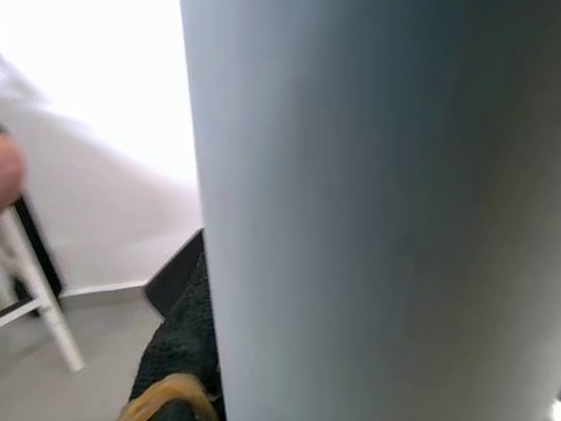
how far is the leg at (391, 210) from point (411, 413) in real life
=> 0.03 meters
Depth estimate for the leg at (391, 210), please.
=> That's 0.04 meters.
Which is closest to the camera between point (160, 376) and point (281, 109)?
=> Point (281, 109), by the look of it.
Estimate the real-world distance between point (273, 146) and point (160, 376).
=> 0.04 meters or so.
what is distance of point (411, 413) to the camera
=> 0.06 meters or so.
